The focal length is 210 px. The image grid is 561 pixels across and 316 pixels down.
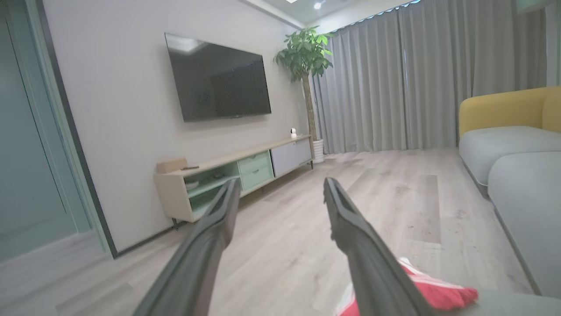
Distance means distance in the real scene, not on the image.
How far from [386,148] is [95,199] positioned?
3690 mm

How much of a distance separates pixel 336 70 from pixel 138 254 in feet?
12.12

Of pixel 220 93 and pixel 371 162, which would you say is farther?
pixel 371 162

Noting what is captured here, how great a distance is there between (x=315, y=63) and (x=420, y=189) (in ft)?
7.03

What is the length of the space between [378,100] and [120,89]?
131.81 inches

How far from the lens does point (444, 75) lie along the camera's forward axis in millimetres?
2851

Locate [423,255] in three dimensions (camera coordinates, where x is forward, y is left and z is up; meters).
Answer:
(1.024, -0.697, -0.426)

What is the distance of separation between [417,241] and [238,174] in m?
1.42

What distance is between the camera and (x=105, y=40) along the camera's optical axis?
1.39 meters

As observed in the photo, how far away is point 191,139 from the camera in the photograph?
6.341 ft

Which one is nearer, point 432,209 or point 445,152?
point 432,209

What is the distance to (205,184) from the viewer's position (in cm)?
178.2

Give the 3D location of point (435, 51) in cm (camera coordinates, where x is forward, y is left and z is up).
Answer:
(283.4, -211.5, 159.9)

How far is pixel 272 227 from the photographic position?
158.9 centimetres

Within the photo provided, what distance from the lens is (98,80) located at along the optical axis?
54.09 inches

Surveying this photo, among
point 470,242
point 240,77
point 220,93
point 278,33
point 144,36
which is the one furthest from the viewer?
point 278,33

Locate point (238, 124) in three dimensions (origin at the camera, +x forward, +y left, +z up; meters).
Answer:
(2.390, 0.473, 0.489)

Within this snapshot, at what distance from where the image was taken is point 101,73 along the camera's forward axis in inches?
54.63

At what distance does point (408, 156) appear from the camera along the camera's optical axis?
9.492 feet

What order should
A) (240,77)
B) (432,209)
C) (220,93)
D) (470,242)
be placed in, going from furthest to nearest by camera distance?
(240,77)
(220,93)
(432,209)
(470,242)

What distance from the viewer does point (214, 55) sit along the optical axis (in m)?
2.02

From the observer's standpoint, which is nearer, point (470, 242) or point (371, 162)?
point (470, 242)

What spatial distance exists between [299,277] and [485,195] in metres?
1.47
